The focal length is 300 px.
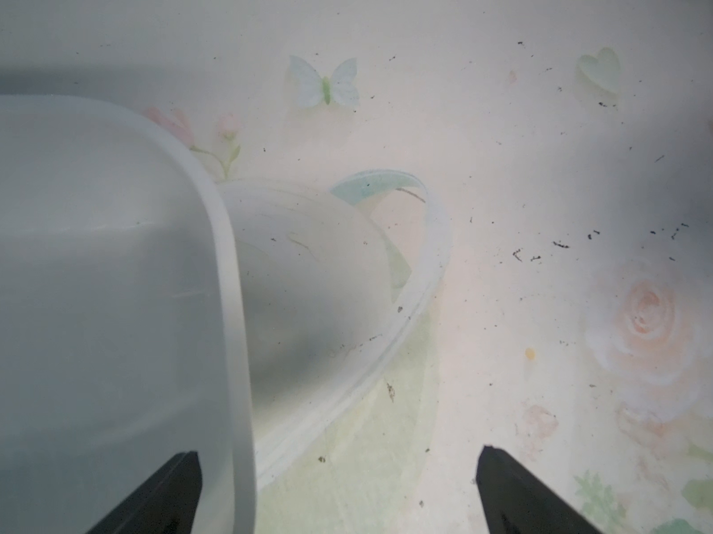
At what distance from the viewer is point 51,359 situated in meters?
0.13

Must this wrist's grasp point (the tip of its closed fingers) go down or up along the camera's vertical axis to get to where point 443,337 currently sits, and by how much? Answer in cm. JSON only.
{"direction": "up", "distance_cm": 1.9}

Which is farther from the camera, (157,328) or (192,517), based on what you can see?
(157,328)

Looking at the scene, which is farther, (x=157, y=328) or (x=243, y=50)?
(x=243, y=50)

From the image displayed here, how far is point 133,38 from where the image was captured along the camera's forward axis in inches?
6.58

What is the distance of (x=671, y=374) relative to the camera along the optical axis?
7.53 inches

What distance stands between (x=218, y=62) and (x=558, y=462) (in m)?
0.28

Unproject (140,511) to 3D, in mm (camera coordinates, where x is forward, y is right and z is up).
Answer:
(61, -49, -51)

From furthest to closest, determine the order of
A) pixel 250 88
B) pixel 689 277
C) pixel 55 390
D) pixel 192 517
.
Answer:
pixel 689 277 → pixel 250 88 → pixel 55 390 → pixel 192 517

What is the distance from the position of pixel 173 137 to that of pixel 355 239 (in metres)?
0.11

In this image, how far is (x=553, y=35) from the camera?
0.23m

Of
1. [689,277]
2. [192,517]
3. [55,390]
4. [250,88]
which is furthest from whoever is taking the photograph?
[689,277]

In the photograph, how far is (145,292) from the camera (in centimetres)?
14.0

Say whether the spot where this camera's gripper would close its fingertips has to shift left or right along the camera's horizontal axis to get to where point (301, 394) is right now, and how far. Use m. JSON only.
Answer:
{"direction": "left", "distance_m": 0.022}

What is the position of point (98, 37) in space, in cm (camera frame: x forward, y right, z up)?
(16.3, -14.2, 11.8)

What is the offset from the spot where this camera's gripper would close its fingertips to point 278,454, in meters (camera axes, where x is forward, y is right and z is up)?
(0.045, -0.032, -0.029)

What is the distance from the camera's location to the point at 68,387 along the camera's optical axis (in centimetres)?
12.6

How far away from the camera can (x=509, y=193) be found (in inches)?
7.68

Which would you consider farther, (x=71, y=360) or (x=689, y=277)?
(x=689, y=277)

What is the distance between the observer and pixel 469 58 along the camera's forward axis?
0.21 m

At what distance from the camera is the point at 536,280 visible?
7.32 inches

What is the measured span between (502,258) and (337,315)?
0.10 metres

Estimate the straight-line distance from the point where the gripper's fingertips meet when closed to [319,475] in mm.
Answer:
63

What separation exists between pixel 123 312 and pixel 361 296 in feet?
0.39

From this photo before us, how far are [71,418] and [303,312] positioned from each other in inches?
4.48

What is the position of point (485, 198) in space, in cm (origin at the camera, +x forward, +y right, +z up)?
(19.1, 7.8, 3.8)

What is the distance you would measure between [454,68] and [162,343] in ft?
0.76
